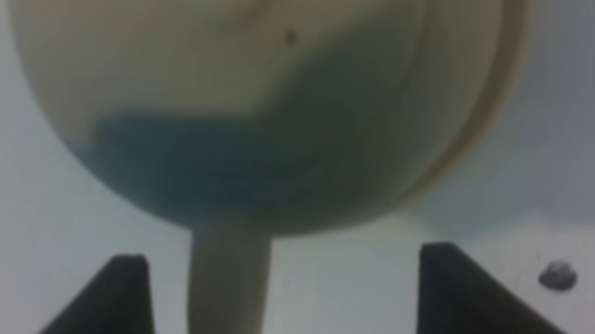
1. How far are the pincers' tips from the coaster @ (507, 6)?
Around 8.0 cm
